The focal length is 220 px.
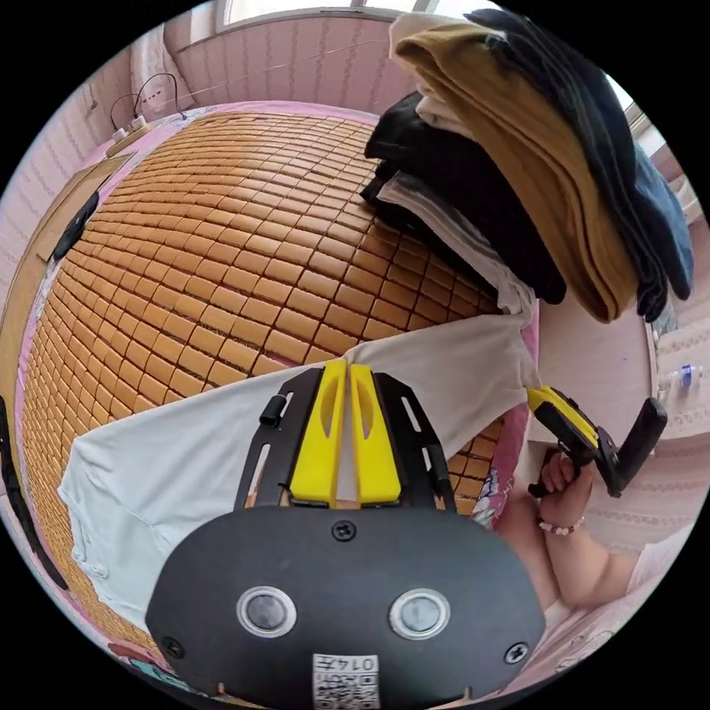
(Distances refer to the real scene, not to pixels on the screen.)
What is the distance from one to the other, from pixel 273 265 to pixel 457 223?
22.8 cm

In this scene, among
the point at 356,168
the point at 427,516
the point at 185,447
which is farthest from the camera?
the point at 356,168

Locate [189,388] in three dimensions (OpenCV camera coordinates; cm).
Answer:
(-17.6, 3.5, 18.7)

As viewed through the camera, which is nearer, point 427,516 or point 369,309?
point 427,516

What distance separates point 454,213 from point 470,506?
1.202ft

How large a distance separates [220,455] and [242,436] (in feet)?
0.107

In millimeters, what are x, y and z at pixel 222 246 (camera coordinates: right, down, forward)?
(-167, -140, 224)

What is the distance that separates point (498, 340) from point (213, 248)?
0.385 metres

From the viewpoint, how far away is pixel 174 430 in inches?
6.51

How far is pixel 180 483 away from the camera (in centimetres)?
15.7

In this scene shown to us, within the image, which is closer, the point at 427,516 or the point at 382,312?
the point at 427,516

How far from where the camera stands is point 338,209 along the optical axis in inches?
10.35

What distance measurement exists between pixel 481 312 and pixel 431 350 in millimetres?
108

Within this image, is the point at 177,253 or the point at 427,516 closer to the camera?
the point at 427,516

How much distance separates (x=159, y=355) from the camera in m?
0.186

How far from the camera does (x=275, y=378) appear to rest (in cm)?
19.7

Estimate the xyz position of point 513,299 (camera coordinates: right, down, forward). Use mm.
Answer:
(207, -73, 232)

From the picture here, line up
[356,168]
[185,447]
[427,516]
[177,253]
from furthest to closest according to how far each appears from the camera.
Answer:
[356,168] → [177,253] → [185,447] → [427,516]

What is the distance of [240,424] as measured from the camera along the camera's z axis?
0.607 ft

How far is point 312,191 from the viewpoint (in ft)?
0.866

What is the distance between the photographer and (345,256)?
0.811ft

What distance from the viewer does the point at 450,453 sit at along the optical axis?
211 millimetres

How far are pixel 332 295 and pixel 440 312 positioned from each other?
0.132m
